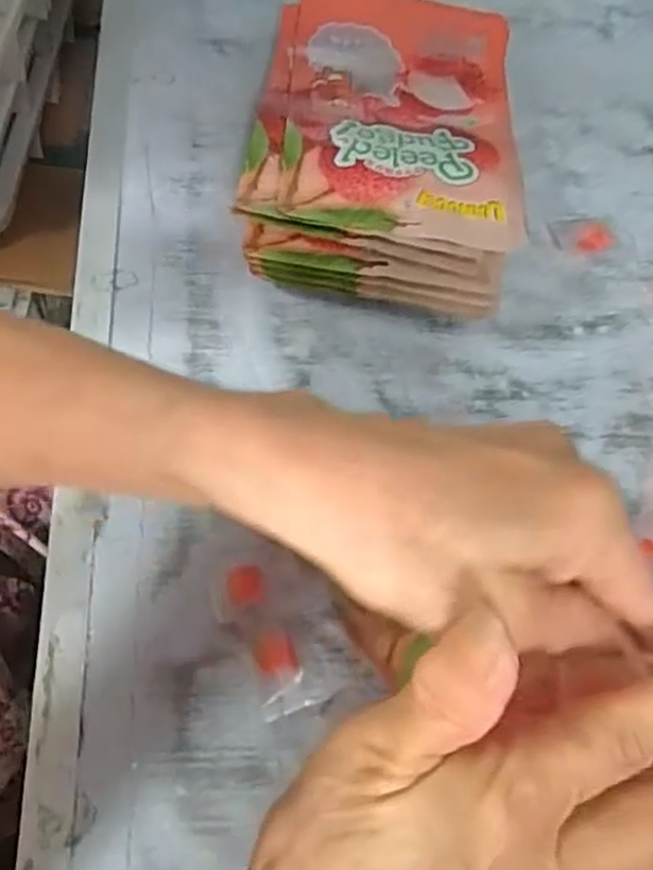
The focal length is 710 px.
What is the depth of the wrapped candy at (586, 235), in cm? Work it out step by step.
Edges: (551, 235), (614, 236)
Physical span ≈ 4.4 cm
Span in pixels = sqrt((614 - 551)^2 + (236 - 235)^2) = 63 px
Depth = focal length * physical span / span in pixels = 710 * 4.4 / 63 = 49.6 cm
